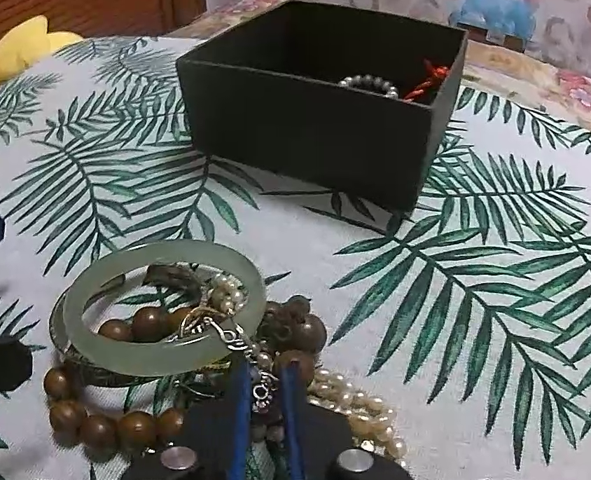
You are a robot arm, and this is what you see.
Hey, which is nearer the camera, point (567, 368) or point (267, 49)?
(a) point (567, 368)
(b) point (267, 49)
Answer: a
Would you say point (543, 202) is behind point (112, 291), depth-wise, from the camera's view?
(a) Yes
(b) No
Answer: a
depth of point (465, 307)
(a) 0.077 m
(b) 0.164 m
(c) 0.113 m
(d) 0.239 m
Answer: b
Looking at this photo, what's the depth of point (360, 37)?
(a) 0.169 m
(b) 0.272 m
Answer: b
